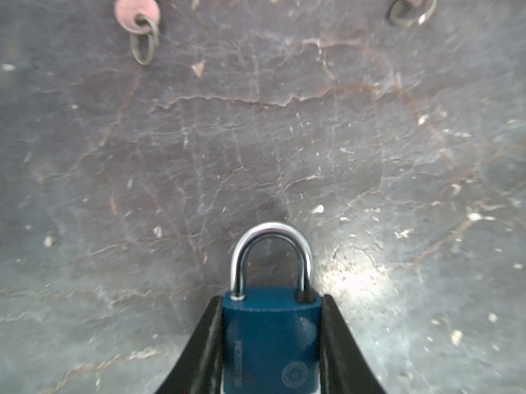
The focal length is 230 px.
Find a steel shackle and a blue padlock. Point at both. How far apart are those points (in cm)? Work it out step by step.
Steel shackle: pixel (278, 230), depth ≈ 8.7 cm
Blue padlock: pixel (271, 317), depth ≈ 8.1 cm
Gap in the image plane ≈ 2.7 cm
Depth gap = 8.7 − 8.1 = 0.6 cm
Straight-line distance = √(gap in the image plane² + depth gap²) = √(2.7² + 0.6²) = 2.8 cm
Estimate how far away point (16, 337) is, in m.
0.10
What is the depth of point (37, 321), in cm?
10.4
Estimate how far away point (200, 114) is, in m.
0.10
